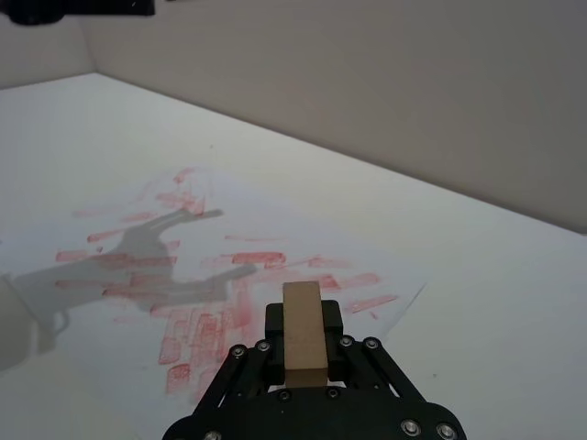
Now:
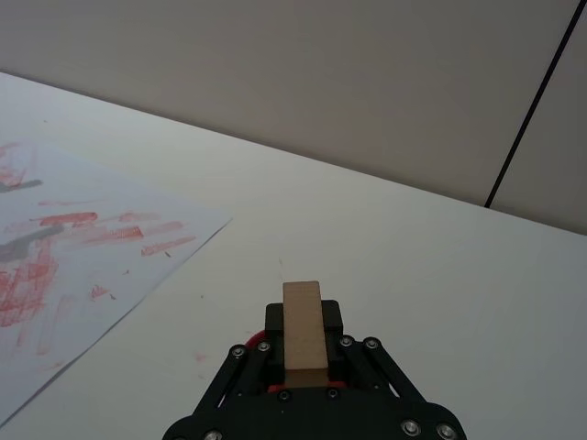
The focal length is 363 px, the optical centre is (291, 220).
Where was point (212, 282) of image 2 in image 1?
[432, 359]
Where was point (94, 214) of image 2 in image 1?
[282, 256]
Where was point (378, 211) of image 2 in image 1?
out of view
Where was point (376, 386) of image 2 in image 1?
on the gripper
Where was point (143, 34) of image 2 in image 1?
[320, 64]
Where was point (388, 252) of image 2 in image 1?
out of view
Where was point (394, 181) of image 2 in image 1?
out of view
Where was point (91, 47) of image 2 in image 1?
[260, 75]
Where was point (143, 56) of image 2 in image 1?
[315, 86]
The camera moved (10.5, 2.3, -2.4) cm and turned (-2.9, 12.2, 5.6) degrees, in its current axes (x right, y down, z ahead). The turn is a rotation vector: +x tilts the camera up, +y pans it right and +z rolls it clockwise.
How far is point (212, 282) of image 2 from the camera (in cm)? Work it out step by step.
Match in image 1: (432, 359)
Lens distortion: small
With the camera's turn undone = (432, 359) rotated by (2.9, -12.2, -5.6) degrees = (358, 321)
Disparity in x = 358 - 212 = 146 px
Pixels from centre = 358 - 291 = 67 px
Depth = (focal length × move right - pixels from centre × move ahead) / disparity = (363 × 10.5 - 67 × (-2.4)) / 146 = (3811.5 - (-160.8)) / 146 = 3972.3 / 146 = 27.2 cm
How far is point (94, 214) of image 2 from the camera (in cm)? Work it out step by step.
Match in image 1: (282, 256)
Lens distortion: small
With the camera's turn undone = (282, 256) rotated by (2.9, -12.2, -5.6) degrees = (206, 243)
Disparity in x = 206 - 94 = 112 px
Pixels from centre = 206 - 291 = -85 px
Depth = (focal length × move right - pixels from centre × move ahead) / disparity = (363 × 10.5 - (-85) × (-2.4)) / 112 = (3811.5 - 204) / 112 = 3607.5 / 112 = 32.2 cm
